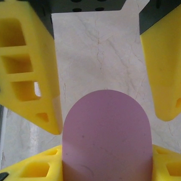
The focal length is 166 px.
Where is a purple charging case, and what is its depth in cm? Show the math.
Pixel: (107, 142)
Edge pixels: (62, 141), (151, 141)
Apparent span = 151 − 62 = 89 px
Actual span ≈ 3.8 cm
Distance = focal length × actual span / apparent span = 166 × 3.8 / 89 = 7.1 cm
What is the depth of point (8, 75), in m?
0.066
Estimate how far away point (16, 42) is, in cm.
6.9
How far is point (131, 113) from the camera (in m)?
0.073
